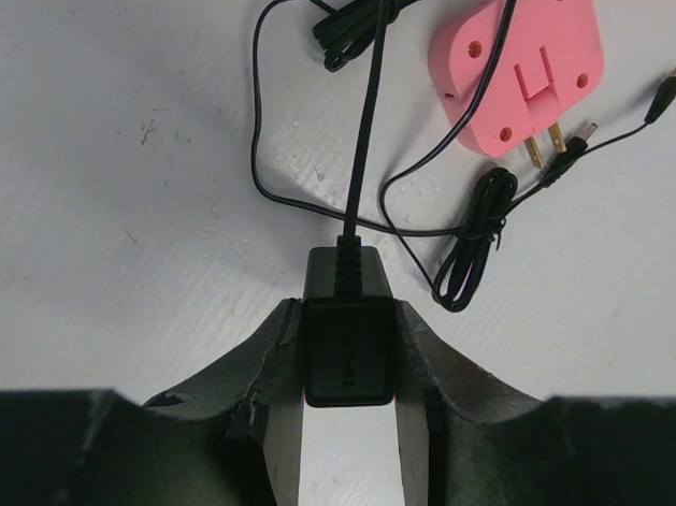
[request] Does the end effector need a leftward or rightward shift to align with the black plug at (667, 89)?
A. left B. right
[reply] B
[request] In the approach direction, what's the distance between the fingertips and the black plug at (667, 89)?
A. 3.2 centimeters B. 6.2 centimeters C. 11.9 centimeters D. 1.7 centimeters
[reply] C
[request] How far are the fingers' ends from the black boxy plastic power adapter, in centimeters?
[reply] 2.4 centimeters
